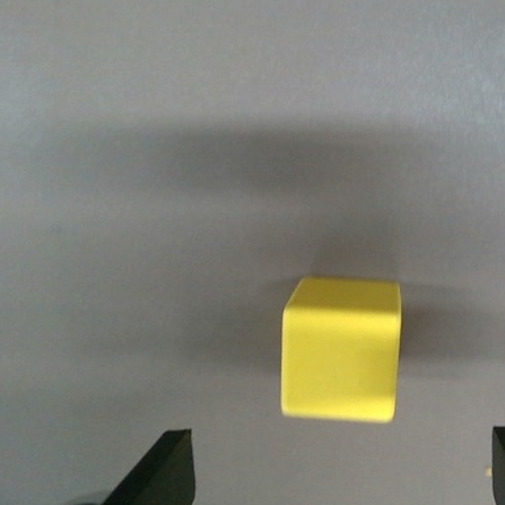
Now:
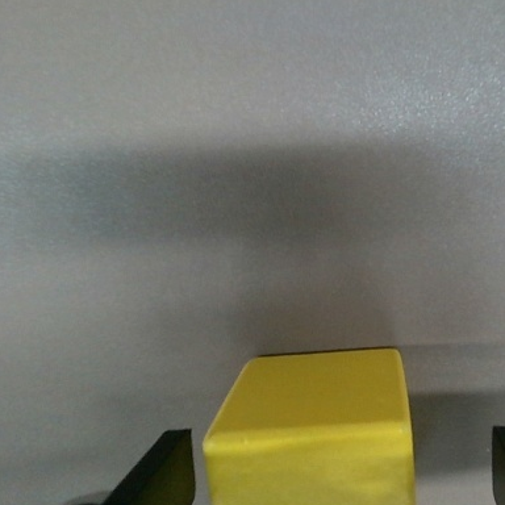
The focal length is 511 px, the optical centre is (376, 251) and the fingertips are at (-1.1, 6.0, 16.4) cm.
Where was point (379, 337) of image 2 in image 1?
[389, 273]
